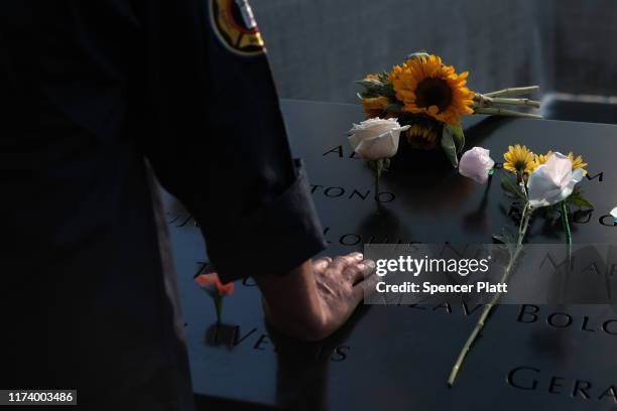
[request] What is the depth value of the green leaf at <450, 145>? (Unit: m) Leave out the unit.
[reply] 1.79
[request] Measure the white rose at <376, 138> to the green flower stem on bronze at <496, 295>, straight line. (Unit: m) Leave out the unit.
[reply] 0.30
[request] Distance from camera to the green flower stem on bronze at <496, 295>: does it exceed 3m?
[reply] no
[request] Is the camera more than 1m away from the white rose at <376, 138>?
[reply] yes
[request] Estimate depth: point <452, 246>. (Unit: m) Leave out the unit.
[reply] 1.57
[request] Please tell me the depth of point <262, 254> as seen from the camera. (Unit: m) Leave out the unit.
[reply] 1.23
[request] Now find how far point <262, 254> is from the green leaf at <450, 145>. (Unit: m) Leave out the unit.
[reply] 0.61
